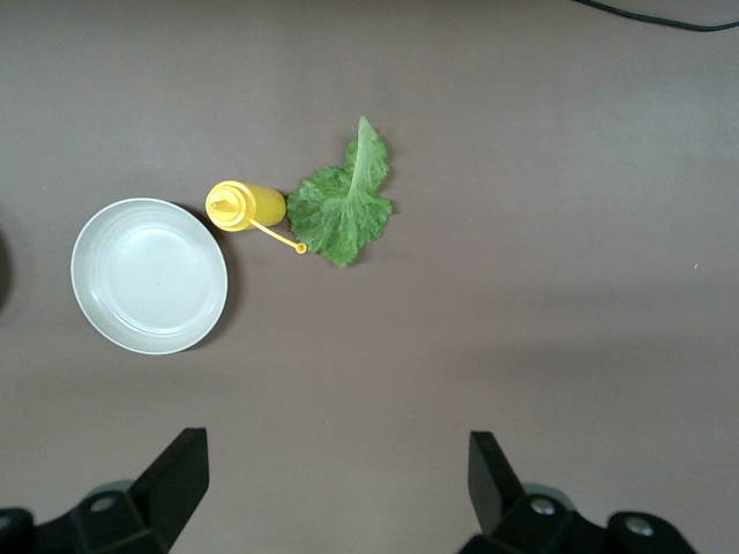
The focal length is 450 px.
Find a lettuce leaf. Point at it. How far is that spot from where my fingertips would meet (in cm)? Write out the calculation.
Where the fingertips would meet: at (343, 441), depth ≈ 16.4 cm
Lettuce leaf: at (337, 210), depth ≈ 54.1 cm
Ahead = object depth - fingertip depth = 54.1 - 16.4 = 37.7 cm
Right of the fingertips ≈ -3.1 cm
Down from the fingertips ≈ -14.2 cm
Total distance = √(ahead² + right² + down²) = √(37.7² + (-3.1)² + (-14.2)²) = 40.4 cm
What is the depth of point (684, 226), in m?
0.547
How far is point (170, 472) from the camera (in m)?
0.122
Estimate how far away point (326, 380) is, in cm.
59.4
